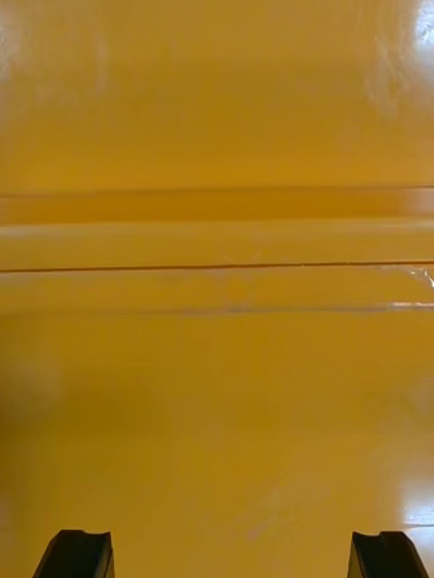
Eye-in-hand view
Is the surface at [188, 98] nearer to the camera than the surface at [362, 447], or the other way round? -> The surface at [188, 98] is the nearer one.
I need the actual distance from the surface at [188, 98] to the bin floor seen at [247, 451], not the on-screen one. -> Around 169 mm.
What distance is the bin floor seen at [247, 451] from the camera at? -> It's 265 mm away.
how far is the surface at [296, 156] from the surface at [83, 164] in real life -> Around 92 mm.
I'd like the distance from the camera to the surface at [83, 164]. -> 231 mm or so.
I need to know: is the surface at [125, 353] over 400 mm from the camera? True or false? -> false
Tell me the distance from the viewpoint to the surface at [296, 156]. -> Around 227 mm.
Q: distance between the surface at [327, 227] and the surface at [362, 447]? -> About 140 mm, straight-line.
